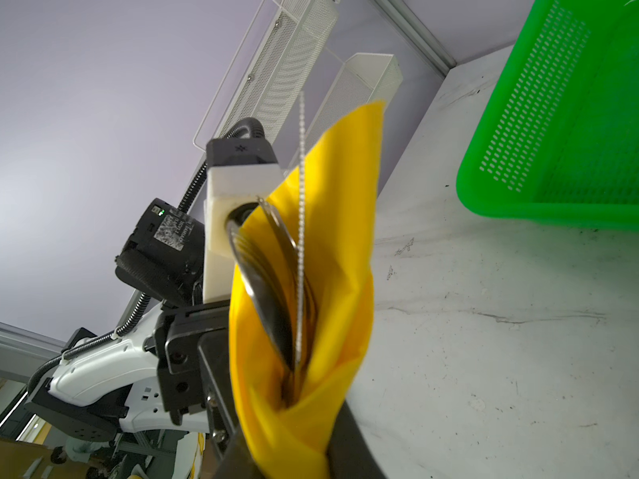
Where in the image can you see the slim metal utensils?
(267,286)

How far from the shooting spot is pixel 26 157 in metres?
0.462

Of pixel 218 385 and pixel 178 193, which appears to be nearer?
pixel 218 385

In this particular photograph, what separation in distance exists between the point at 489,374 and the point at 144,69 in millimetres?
727

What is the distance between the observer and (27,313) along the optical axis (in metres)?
0.529

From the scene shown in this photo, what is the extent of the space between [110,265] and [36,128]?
11.04 inches

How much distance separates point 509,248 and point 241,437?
0.419 m

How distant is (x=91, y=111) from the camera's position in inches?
18.85

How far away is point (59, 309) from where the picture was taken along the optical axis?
0.546 metres

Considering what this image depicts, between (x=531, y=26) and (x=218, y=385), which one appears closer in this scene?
(x=218, y=385)

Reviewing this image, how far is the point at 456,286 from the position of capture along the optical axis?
0.421 m

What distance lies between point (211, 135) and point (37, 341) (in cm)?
57.6

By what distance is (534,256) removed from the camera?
14.04 inches

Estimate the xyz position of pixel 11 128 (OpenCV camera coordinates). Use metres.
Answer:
(-0.578, -0.194, 0.444)

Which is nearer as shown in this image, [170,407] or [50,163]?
[170,407]

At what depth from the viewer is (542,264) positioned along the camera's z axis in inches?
13.60

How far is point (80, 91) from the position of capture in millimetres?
466

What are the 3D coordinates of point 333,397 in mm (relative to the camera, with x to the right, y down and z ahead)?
(3, 35, 65)
